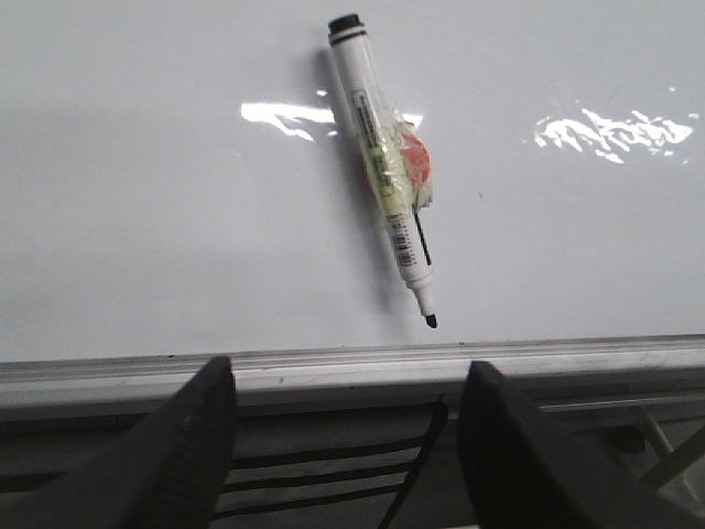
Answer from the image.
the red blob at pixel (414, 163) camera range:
23.2 centimeters
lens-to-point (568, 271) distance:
27.9 centimeters
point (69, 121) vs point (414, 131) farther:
Point (414, 131)
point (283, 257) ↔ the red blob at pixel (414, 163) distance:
7.0 centimeters
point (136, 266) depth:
22.4 centimeters
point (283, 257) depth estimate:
24.0 centimeters
